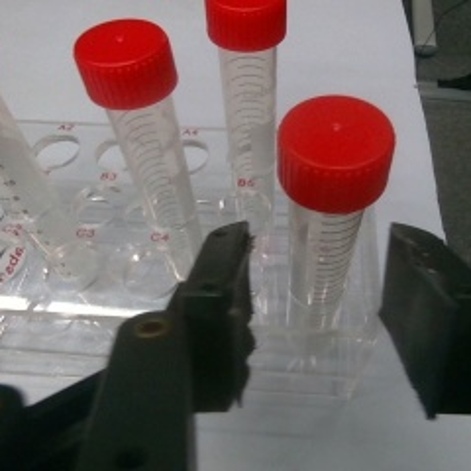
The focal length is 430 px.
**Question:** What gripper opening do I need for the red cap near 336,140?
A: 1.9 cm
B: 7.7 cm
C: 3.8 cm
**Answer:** A

